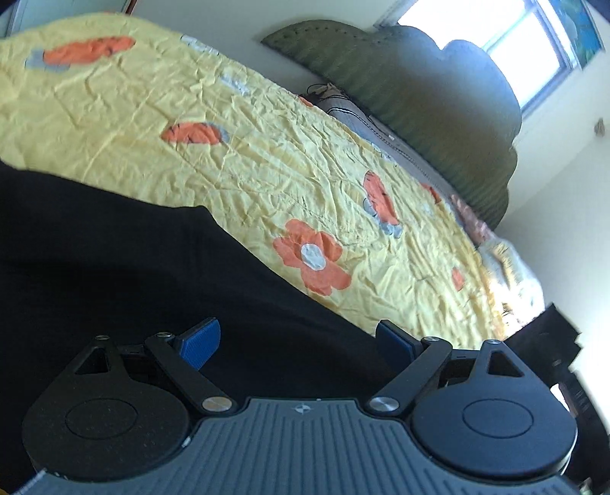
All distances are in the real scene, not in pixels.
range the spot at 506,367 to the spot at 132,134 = 33.6 cm
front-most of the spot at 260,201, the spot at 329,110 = the spot at 260,201
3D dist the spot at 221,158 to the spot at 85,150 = 15.7 cm
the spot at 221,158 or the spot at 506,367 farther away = the spot at 221,158
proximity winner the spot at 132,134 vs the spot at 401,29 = the spot at 132,134
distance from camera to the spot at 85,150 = 18.7 cm
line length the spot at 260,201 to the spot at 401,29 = 133.5 cm
